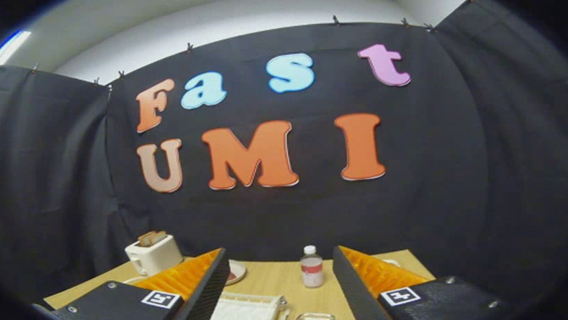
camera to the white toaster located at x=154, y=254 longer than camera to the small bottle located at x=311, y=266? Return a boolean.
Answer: True
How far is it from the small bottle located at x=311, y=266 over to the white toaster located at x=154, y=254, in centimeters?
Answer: Straight line: 52.9 cm.
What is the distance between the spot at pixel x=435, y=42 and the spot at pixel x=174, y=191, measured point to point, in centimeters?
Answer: About 136.1 cm, straight-line.
